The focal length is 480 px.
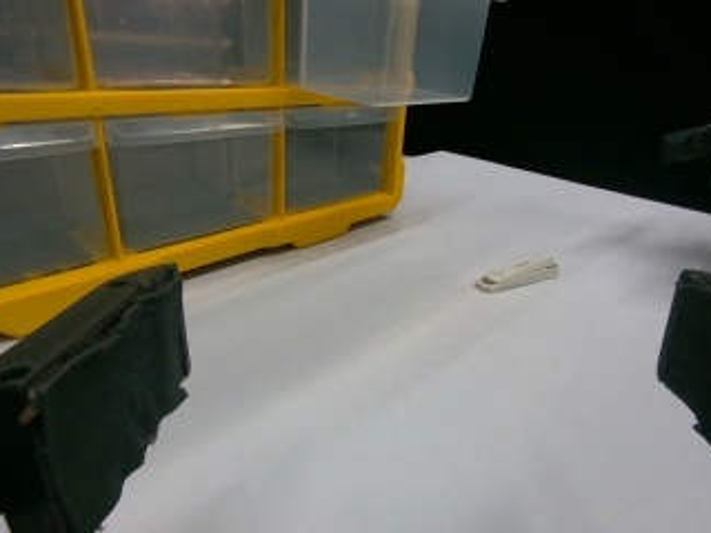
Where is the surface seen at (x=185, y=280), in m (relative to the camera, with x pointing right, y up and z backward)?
(-0.113, -0.010, -0.328)

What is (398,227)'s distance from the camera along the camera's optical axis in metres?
0.444

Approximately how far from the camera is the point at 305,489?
185 millimetres

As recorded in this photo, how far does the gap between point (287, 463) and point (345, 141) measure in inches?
10.72

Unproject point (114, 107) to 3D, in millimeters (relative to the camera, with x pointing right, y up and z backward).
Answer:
(-128, 85, -262)

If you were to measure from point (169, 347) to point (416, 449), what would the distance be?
148 millimetres

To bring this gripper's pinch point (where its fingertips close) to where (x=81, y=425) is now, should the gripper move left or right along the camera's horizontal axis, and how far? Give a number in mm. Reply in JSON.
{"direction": "left", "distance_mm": 51}

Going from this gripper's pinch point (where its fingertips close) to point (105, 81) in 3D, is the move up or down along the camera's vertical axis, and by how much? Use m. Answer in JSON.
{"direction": "up", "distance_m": 0.107}

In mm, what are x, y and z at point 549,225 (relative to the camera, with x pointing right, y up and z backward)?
(194, 41, -472)

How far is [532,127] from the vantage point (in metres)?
0.729

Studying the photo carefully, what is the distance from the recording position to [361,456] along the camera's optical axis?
0.659 feet

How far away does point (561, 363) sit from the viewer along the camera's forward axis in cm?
26.6

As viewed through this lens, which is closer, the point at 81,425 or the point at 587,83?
the point at 81,425

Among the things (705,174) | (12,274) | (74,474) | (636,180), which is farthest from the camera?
(636,180)

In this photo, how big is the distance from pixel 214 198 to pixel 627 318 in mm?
291

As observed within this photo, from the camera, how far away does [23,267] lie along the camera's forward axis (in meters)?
0.260

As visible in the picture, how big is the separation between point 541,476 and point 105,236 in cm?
26.1

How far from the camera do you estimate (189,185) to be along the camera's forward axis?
0.316 m

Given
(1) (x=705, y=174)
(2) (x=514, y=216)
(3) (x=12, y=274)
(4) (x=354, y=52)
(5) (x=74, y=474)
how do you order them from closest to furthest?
(5) (x=74, y=474)
(3) (x=12, y=274)
(4) (x=354, y=52)
(2) (x=514, y=216)
(1) (x=705, y=174)

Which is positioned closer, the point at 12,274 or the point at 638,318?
the point at 12,274

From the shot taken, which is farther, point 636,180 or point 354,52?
point 636,180

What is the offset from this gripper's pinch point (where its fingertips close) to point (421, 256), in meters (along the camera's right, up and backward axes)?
(0.038, 0.016, -0.276)

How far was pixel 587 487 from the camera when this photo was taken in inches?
7.53

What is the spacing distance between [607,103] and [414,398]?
1.973 feet

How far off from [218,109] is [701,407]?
29.3 cm

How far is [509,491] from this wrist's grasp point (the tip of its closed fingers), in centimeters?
12.1

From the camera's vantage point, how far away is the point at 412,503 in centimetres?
18.2
